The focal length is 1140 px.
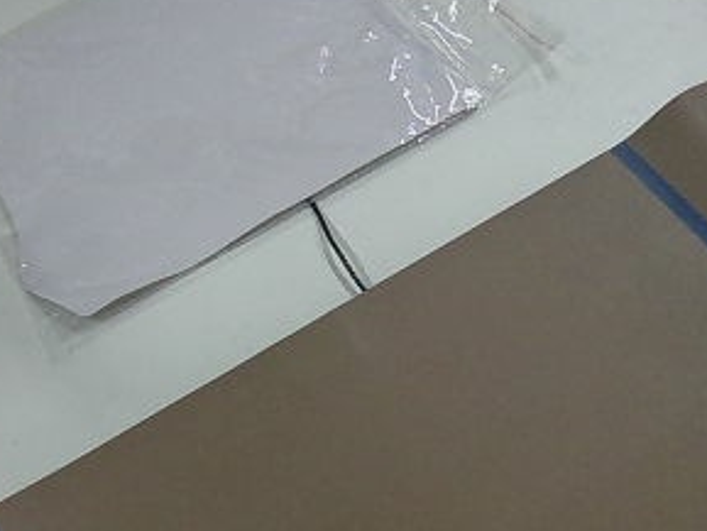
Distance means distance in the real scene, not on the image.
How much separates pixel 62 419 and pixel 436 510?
11.75 inches

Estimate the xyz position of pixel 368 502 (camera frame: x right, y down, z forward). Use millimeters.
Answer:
(7, 117, 556)

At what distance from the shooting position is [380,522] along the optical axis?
1.801 feet

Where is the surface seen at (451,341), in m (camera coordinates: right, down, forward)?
(0.052, 0.040, 0.603)

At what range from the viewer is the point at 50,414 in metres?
0.74

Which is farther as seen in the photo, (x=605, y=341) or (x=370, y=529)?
(x=605, y=341)

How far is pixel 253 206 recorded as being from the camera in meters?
0.82

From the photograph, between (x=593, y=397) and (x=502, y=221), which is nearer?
(x=593, y=397)

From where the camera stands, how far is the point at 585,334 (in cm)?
59.0

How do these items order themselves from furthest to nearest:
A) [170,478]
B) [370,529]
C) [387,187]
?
[387,187] → [170,478] → [370,529]

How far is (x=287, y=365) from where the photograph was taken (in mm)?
613

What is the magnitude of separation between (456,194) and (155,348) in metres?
0.23

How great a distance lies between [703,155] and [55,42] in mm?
546

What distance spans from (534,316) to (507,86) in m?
0.29

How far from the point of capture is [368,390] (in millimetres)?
595

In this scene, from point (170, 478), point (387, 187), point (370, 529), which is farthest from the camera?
point (387, 187)

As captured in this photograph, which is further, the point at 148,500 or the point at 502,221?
the point at 502,221

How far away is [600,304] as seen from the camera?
600mm

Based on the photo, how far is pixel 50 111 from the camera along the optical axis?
35.68 inches

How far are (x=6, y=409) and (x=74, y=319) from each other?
0.08m

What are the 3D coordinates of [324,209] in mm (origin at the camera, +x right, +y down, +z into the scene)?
(-20, -39, 809)

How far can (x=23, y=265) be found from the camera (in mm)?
818

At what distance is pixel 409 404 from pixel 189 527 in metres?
0.13
